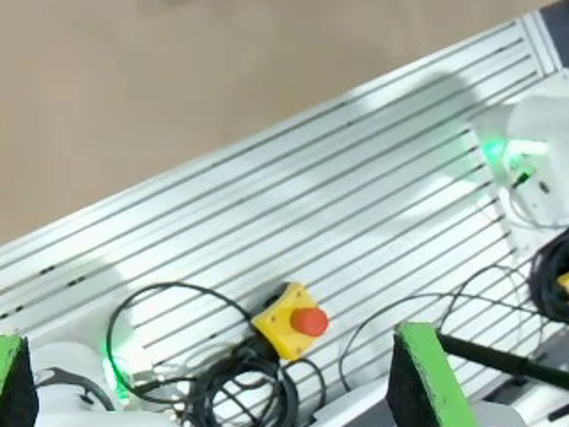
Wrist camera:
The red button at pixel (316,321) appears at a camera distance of 0.804 m.
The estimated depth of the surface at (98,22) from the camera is 0.674 m.
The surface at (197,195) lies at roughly 0.851 m from the camera.
